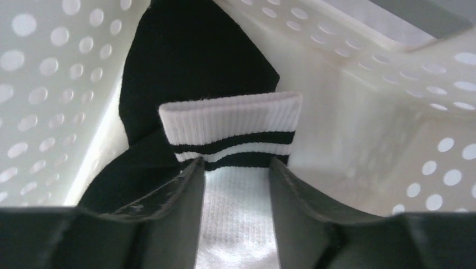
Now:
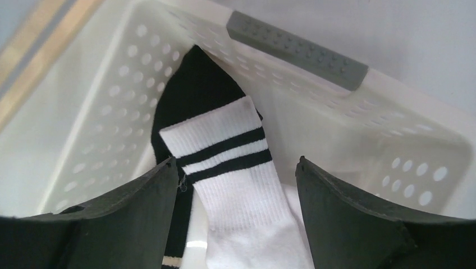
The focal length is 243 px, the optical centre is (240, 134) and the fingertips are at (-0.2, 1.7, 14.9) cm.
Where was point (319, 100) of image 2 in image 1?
[353, 54]
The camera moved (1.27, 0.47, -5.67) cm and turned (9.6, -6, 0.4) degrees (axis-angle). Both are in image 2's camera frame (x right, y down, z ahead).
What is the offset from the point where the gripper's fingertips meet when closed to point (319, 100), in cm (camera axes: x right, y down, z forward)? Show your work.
Same point in image 1: (353, 54)
Lens distortion: small
With the camera's turn undone = (353, 54) rotated by (-9.6, 6, -0.4) degrees = (380, 93)
Parallax in x = 380 - 319 = 61 px
Pixels from centre = 380 - 240 = 140 px
Depth = (focal length * move right - pixels from centre * move ahead) / parallax = (243 * 1.27 - 140 * (-5.67)) / 61 = (308.61 - (-793.8)) / 61 = 1102.41 / 61 = 18.1 cm
Right of the camera = (x - centre x) * depth / focal length = (319 - 240) * 18.1 / 243 = 5.9 cm
Down from the camera = (y - centre y) * depth / focal length = (100 - 134) * 18.1 / 243 = -2.5 cm
From the fingertips = (right, down, depth) - fingertips = (5.9, -2.5, 18.1) - (-0.2, 1.7, 14.9) = (6.1, -4.2, 3.2) cm
Between the fingers? no
